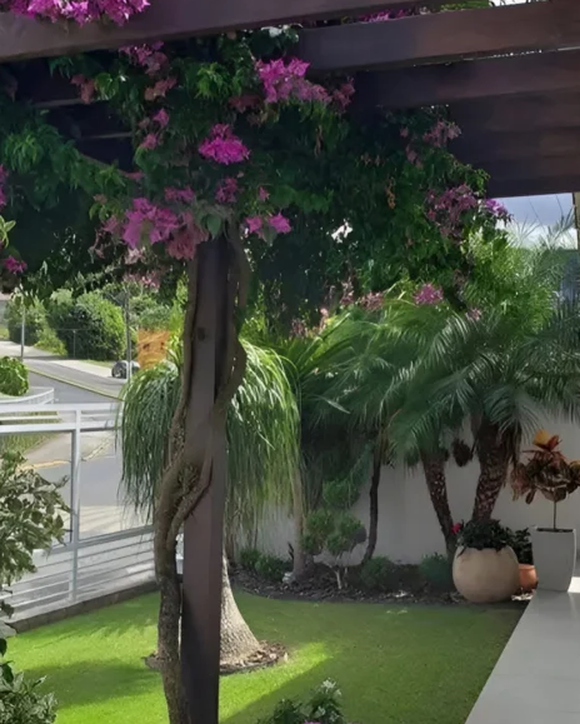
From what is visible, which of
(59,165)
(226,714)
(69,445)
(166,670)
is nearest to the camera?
(59,165)

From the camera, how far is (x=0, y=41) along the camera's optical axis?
289cm

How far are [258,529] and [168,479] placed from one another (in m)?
5.30

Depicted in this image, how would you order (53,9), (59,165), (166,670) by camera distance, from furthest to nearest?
(166,670) → (59,165) → (53,9)

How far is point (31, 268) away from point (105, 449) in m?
6.12

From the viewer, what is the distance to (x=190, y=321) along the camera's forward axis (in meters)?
4.64

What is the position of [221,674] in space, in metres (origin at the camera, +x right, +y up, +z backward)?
(-0.43, -1.97, -6.99)

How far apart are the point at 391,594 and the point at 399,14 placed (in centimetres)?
685

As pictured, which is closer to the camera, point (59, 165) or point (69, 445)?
point (59, 165)

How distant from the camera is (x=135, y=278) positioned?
16.3 ft

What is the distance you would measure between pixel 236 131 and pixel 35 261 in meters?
1.14

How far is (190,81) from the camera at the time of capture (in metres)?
3.12

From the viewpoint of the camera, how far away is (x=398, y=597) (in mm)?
9605

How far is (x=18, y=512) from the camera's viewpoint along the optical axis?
2624 millimetres

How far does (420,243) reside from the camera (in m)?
4.29

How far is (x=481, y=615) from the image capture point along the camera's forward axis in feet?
28.4

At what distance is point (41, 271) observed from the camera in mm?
4433

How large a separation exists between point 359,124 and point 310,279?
100 centimetres

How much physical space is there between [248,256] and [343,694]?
9.44 ft

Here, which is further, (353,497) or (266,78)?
(353,497)

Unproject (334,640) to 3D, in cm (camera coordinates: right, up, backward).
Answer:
(31, -196, -782)

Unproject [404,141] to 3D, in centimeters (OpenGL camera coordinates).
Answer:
(40, 78, -400)

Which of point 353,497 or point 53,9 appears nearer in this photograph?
point 53,9
